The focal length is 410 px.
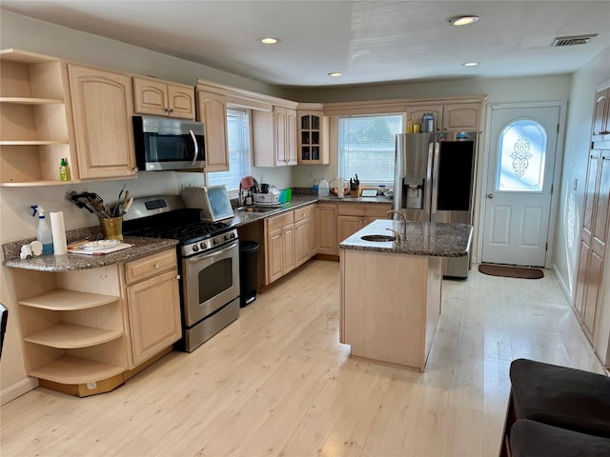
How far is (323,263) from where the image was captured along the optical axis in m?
5.63

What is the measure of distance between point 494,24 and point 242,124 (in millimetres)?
2926

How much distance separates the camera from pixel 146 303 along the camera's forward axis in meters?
2.73

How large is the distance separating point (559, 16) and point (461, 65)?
5.15ft

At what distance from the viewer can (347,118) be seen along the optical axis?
5.88 metres

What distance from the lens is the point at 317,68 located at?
4.23 meters

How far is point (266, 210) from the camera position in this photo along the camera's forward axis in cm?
449

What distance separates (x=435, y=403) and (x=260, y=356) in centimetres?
129

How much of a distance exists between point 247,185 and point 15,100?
8.87 ft

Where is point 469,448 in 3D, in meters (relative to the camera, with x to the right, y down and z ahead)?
(0.85, 1.14, 2.10)

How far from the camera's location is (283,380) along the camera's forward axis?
9.10 feet

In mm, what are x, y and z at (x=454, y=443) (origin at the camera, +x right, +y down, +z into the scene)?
(784, 1130, 2146)

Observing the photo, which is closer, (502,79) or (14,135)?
(14,135)

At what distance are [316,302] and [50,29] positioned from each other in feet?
10.3

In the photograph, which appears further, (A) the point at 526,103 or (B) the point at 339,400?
(A) the point at 526,103

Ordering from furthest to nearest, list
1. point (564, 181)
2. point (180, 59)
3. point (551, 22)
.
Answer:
point (564, 181) > point (180, 59) > point (551, 22)

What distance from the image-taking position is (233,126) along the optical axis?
4.71 metres

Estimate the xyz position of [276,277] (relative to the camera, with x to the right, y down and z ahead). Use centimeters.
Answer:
(-31, 54, 451)

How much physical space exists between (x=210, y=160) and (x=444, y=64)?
2.55m

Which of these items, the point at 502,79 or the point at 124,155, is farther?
the point at 502,79

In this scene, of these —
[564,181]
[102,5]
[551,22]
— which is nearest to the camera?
[102,5]

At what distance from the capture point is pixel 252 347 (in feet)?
10.6

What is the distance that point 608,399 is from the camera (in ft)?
5.56
